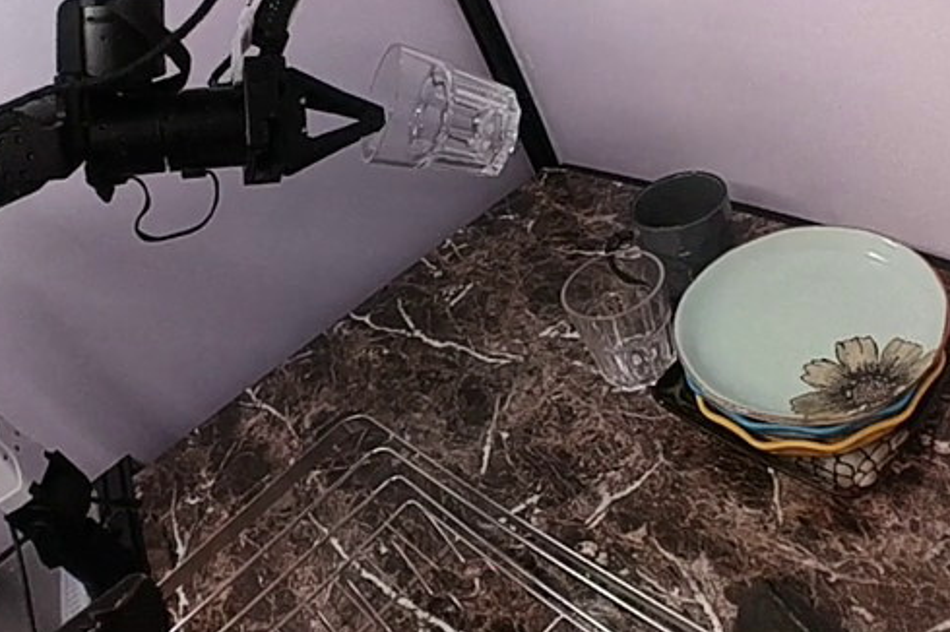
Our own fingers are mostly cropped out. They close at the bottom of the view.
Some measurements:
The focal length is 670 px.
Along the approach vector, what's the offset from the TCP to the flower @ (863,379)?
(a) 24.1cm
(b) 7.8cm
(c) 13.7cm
(a) 24.1cm
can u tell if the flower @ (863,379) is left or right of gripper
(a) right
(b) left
(a) right
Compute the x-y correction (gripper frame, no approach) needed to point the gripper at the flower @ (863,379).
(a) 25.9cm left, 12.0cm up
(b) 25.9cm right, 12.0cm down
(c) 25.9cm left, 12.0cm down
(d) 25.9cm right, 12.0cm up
(b) 25.9cm right, 12.0cm down
